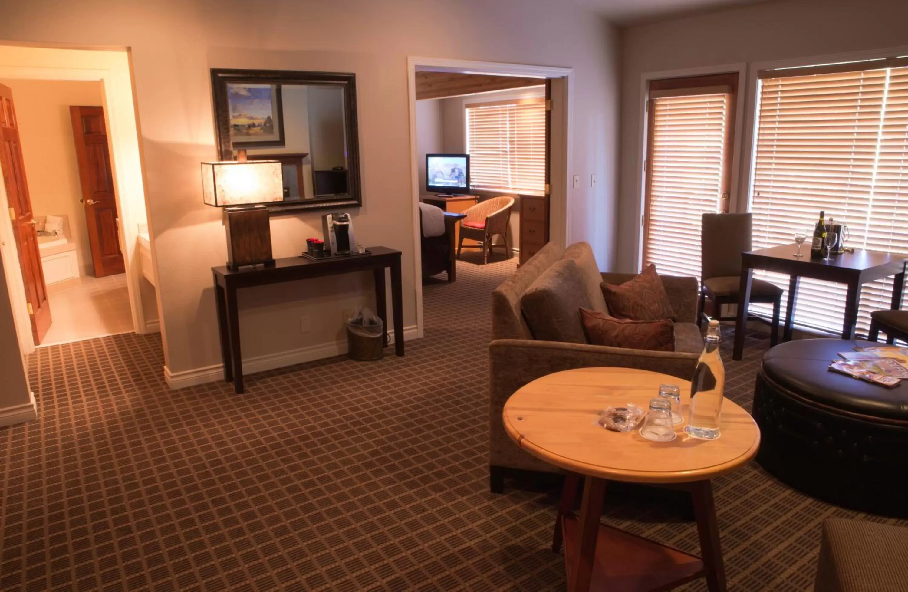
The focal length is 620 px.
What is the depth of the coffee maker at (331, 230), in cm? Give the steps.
Edges: (339, 212), (339, 253)
Physical span ≈ 28.1 cm
Span in the image = 253 − 212 = 41 px
Depth = focal length × physical span ÷ span in the image = 620 × 28.1 ÷ 41 = 424.9 cm
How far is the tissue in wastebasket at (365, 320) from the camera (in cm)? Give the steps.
Edges: (346, 322), (382, 322)
Physical span ≈ 26.4 cm
Span in the image = 382 − 346 = 36 px
Depth = focal length × physical span ÷ span in the image = 620 × 26.4 ÷ 36 = 454.7 cm
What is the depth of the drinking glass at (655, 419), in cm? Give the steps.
Edges: (658, 396), (658, 442)
Physical span ≈ 13.5 cm
Span in the image = 442 − 396 = 46 px
Depth = focal length × physical span ÷ span in the image = 620 × 13.5 ÷ 46 = 182.0 cm
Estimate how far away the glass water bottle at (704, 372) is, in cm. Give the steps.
Edges: (713, 319), (701, 439)
Physical span ≈ 36.6 cm
Span in the image = √((713 − 701)² + (439 − 319)²) = 121 px
Depth = focal length × physical span ÷ span in the image = 620 × 36.6 ÷ 121 = 187.5 cm
